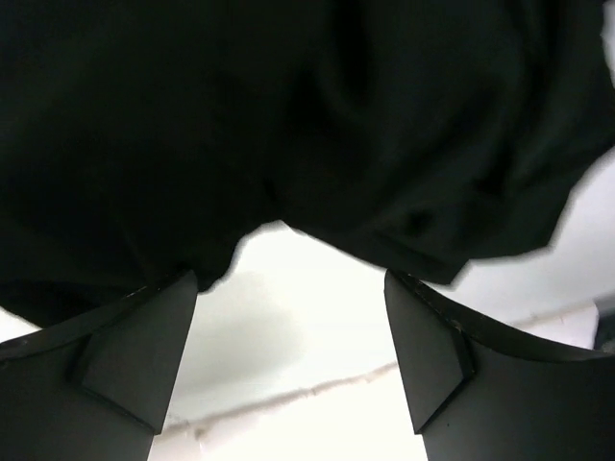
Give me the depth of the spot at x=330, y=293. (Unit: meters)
~0.234m
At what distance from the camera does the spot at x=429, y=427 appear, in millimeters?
~100mm
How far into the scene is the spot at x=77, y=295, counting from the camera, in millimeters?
~160mm
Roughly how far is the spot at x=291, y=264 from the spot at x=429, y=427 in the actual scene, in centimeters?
~13.3cm
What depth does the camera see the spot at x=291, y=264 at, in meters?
~0.221m
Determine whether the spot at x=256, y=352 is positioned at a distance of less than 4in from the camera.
no
